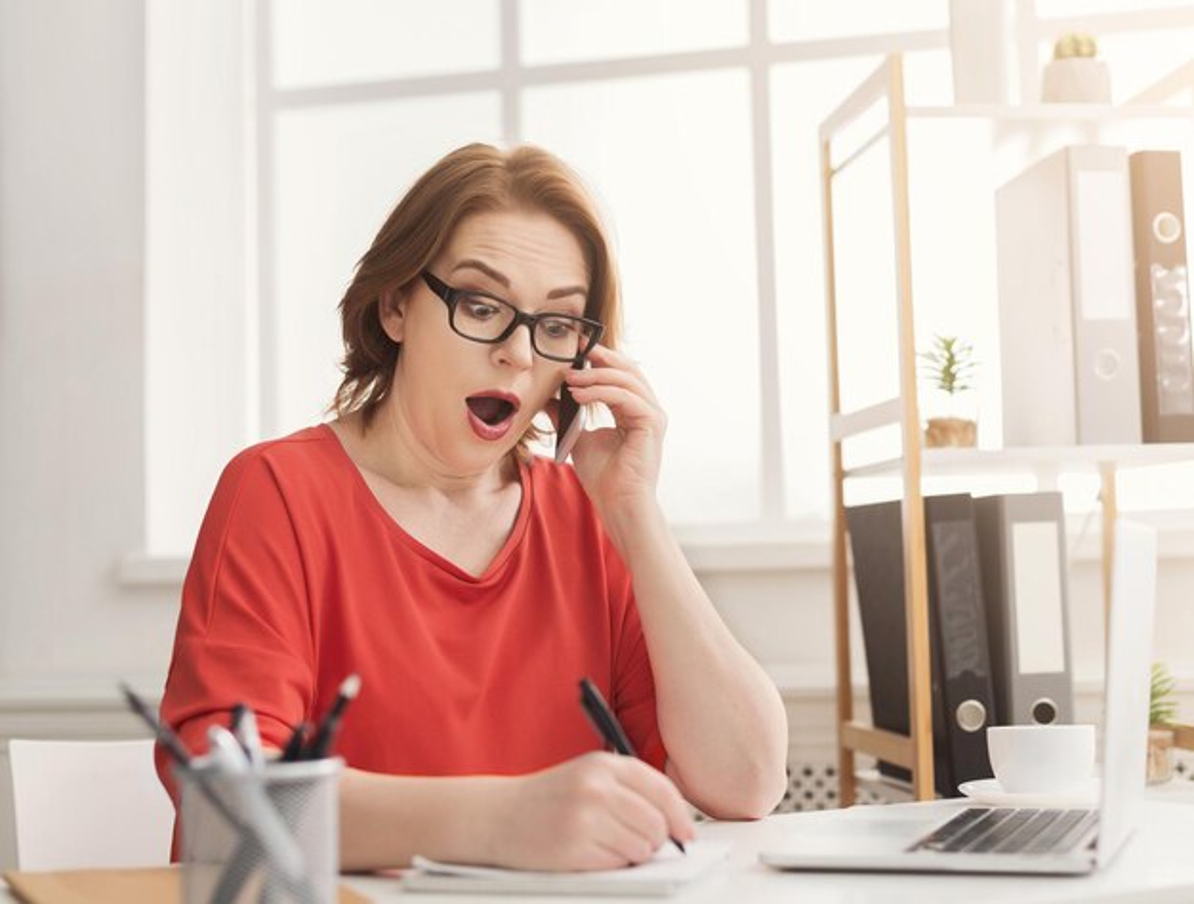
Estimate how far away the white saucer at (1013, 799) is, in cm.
143.3
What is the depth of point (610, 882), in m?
1.05
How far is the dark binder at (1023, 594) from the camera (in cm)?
210.0
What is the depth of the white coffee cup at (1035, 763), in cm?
144.2
